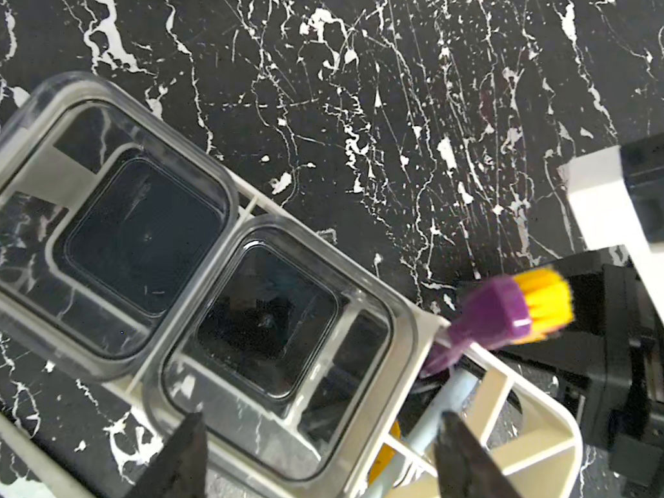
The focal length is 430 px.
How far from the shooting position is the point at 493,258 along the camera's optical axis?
290 millimetres

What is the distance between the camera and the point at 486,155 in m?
0.290

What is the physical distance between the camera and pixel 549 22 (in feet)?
0.999

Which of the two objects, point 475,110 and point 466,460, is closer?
point 466,460

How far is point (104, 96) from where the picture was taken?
0.497ft

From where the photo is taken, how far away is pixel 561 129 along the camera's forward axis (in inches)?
11.97

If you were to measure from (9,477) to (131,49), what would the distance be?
8.68 inches

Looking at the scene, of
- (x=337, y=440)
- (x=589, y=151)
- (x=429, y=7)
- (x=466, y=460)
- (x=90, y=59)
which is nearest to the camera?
(x=466, y=460)

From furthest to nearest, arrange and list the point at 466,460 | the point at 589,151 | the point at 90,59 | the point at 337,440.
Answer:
1. the point at 589,151
2. the point at 90,59
3. the point at 337,440
4. the point at 466,460

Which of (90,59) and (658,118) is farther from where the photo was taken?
(658,118)

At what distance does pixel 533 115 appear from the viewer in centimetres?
30.0

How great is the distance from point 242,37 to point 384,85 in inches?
3.73

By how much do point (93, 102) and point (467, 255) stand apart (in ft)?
0.743

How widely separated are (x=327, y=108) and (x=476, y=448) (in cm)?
21.8

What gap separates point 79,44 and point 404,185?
21.0 centimetres

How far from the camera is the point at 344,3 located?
271mm

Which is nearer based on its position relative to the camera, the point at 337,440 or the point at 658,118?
the point at 337,440

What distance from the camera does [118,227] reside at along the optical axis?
9.45 inches

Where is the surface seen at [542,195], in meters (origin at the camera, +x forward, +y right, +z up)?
(0.299, 0.145, 0.036)

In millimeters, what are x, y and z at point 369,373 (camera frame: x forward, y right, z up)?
(169, 14, -43)

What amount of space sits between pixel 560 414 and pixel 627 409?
0.171 feet

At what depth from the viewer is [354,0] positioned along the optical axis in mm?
273

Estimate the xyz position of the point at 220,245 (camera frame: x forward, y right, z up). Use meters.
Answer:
(0.158, -0.041, 0.002)
